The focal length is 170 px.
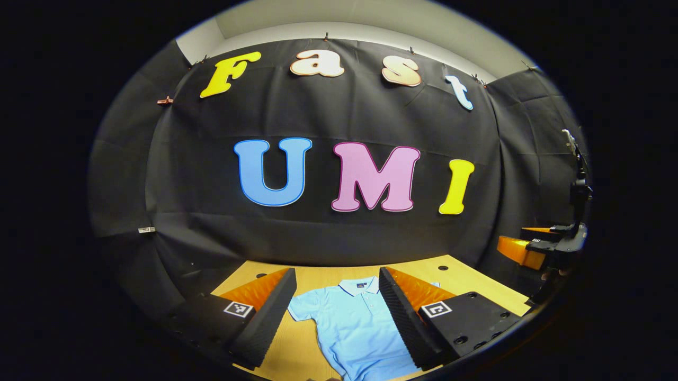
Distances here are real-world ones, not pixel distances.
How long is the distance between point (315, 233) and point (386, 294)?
0.587 m

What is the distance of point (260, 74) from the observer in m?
0.550

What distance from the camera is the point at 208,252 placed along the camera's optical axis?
0.595m

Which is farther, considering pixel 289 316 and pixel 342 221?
pixel 342 221

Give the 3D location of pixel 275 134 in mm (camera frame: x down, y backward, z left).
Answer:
(-262, -588, 242)

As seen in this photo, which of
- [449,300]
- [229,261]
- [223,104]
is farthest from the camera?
[229,261]

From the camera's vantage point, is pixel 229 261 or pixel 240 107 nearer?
pixel 240 107

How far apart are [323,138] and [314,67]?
457 millimetres

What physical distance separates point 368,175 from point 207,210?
0.724 meters

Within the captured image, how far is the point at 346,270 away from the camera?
69.7cm

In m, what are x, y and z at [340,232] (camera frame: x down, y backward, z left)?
(0.177, -0.680, -0.013)

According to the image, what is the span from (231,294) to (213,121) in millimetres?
805

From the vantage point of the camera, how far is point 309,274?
2.144 feet

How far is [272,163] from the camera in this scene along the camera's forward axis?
603 mm

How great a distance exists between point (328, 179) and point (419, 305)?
583mm

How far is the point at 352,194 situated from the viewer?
644mm

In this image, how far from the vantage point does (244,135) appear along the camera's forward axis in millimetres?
572

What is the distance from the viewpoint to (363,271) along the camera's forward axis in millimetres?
685

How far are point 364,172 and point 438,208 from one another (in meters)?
0.397

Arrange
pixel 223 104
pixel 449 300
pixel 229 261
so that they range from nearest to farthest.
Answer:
pixel 449 300
pixel 223 104
pixel 229 261

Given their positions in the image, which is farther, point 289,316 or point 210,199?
point 210,199

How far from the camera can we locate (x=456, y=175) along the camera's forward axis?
65.8 centimetres

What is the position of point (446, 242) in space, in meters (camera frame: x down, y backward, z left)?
(0.279, -0.708, -0.555)
